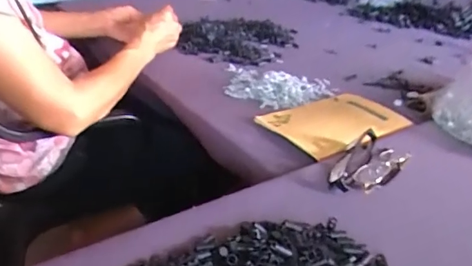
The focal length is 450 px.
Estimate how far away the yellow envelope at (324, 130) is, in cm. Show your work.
Edges: (253, 119), (412, 124)
Physical size ≈ 24.8 cm
Size in pixels = √((412 - 253)² + (124 - 119)²) = 159 px
Distance from the camera = focal length · physical size / size in pixels = 450 · 24.8 / 159 = 70.2 cm
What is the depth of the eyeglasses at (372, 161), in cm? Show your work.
Edges: (371, 128), (330, 187)
Physical size ≈ 9.1 cm
Size in pixels = √((371 - 330)² + (187 - 128)²) = 72 px
Distance from the camera = focal length · physical size / size in pixels = 450 · 9.1 / 72 = 56.9 cm
